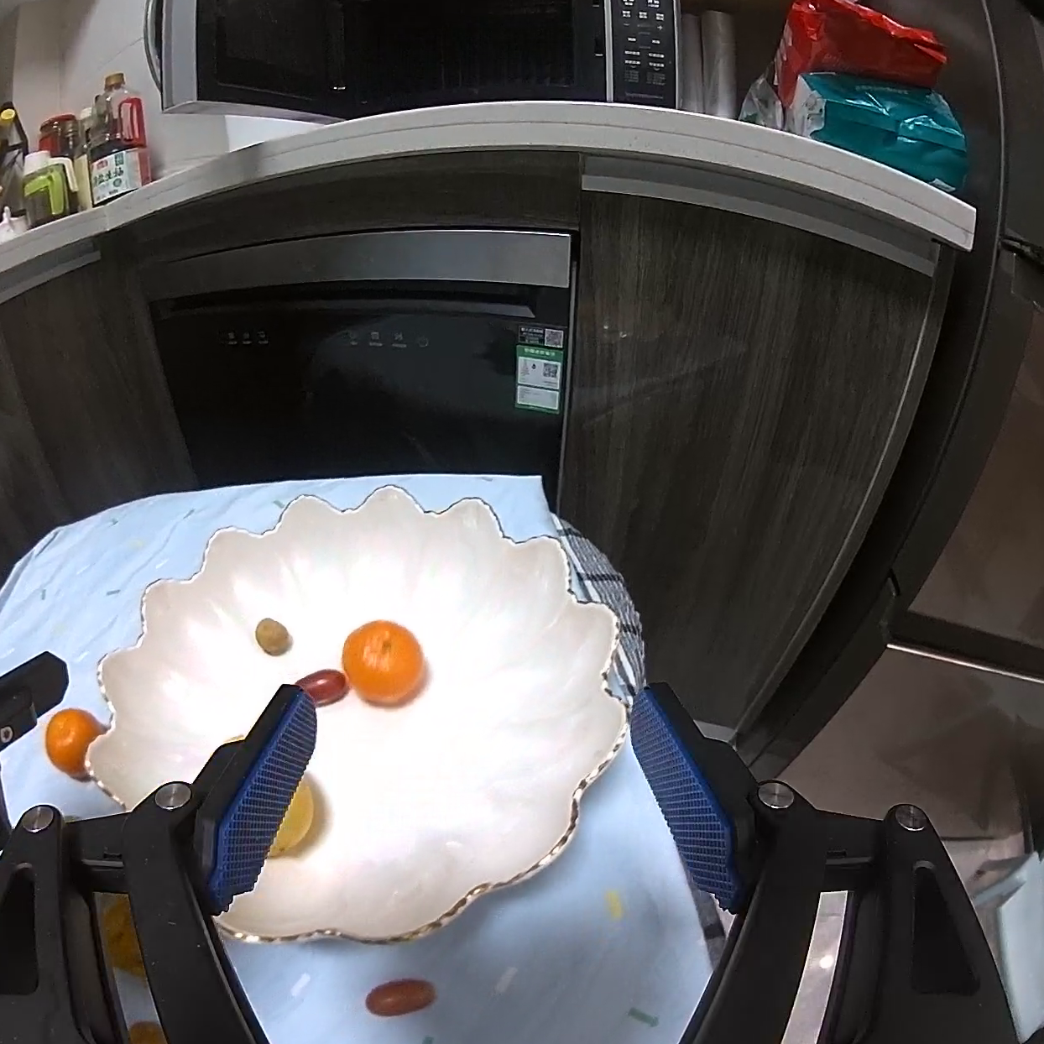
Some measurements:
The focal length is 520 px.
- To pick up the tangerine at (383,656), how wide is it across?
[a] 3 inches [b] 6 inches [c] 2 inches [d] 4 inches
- c
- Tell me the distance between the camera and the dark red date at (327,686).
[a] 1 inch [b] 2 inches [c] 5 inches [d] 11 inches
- d
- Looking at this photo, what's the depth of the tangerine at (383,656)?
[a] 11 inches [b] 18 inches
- a
